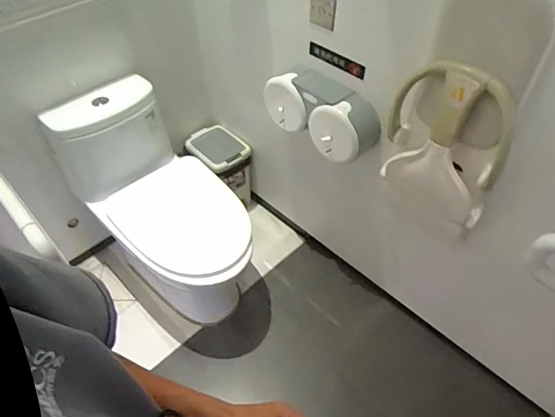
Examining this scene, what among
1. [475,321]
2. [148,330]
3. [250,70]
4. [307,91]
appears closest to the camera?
[307,91]

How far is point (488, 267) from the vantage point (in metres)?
1.293

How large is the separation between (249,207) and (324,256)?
1.558ft

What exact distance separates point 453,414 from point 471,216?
738mm

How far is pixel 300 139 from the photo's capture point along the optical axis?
1.862 metres

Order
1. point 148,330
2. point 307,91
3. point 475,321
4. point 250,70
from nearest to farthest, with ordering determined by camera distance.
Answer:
1. point 307,91
2. point 475,321
3. point 148,330
4. point 250,70

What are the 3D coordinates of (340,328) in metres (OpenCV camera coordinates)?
(0.241, 0.463, 1.629)

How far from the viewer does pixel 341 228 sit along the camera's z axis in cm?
179.4

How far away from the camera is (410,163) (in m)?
1.065

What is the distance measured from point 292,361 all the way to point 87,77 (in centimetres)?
122.4

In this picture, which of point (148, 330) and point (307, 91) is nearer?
point (307, 91)

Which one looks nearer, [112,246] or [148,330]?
[148,330]

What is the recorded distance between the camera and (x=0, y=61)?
1245 mm

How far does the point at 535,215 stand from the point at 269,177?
3.917 ft

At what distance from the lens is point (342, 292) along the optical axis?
1731 millimetres

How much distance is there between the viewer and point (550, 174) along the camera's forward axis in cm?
95.2

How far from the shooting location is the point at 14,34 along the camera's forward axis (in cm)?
118.3

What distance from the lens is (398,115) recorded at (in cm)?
106.8

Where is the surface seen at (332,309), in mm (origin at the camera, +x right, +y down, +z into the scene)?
(220, 402, 1689)

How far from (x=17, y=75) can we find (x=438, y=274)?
1.497 metres

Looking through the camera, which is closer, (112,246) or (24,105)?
(24,105)

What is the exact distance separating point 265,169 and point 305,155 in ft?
0.779

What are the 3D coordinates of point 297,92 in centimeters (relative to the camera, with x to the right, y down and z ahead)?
(5.9, -35.2, 128.0)
